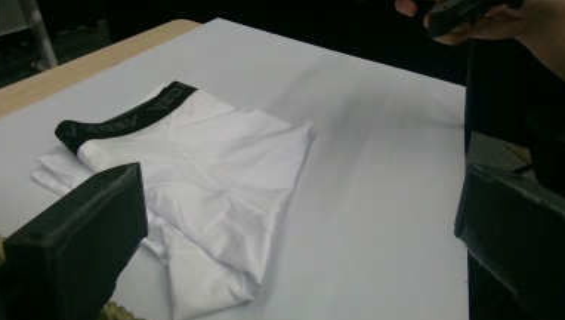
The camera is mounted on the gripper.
- Let me know whether the underwear at (203, 175) is farther from the camera than 20 centimeters.
- Yes
- Is the point at (366, 97) or the point at (518, 11) the nearer one?
- The point at (518, 11)
- Depth-wise, the point at (392, 101) or the point at (93, 104): which comes first?
- The point at (93, 104)
- Say the depth of the point at (466, 304). Give it in cm.
- 26.3 centimeters
- If I'm looking through this camera, how far away is the point at (266, 86) in cm?
- 48.1 centimeters
- Could you check if the point at (33, 113) is closer to the camera than 27 centimeters?
- No
